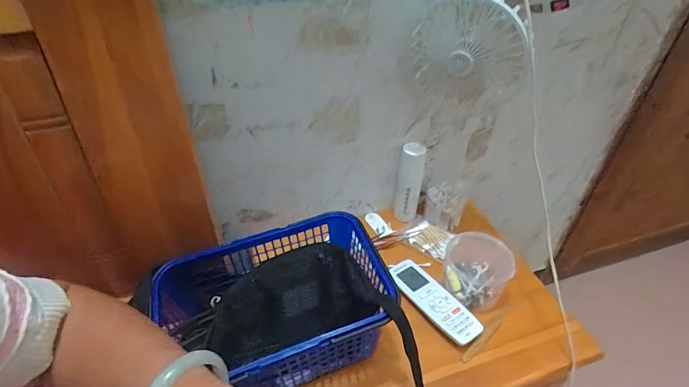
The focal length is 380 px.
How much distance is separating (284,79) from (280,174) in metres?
0.162

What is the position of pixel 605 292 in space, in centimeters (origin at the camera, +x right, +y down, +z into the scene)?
(78.9, 30.1, 115.0)

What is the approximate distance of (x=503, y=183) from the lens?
78.6 centimetres

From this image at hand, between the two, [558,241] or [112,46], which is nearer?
[112,46]

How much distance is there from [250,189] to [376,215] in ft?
0.801

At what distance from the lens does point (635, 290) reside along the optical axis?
1152mm

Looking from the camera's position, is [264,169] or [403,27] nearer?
[403,27]

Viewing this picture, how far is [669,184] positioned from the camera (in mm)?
1040

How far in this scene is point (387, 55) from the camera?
53.5cm

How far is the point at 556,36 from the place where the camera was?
1.953ft

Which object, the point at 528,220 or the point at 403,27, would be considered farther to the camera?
the point at 528,220

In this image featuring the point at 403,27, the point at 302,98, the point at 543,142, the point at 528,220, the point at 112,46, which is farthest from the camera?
the point at 528,220

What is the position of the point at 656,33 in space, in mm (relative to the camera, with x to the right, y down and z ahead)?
(538, -277, 656)

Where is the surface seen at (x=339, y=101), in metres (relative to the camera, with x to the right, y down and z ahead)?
(-0.008, -0.138, 0.570)

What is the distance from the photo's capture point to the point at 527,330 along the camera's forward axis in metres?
0.549

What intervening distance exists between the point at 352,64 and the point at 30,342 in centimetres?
45.9

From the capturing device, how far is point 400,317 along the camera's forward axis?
1.395 feet

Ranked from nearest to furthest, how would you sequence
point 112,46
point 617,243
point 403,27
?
point 112,46
point 403,27
point 617,243

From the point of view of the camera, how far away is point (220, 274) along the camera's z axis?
1.718ft

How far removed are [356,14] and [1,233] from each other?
0.486 meters

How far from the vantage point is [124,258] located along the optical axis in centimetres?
48.2

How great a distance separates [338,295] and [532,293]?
0.326 metres

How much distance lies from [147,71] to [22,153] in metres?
0.154
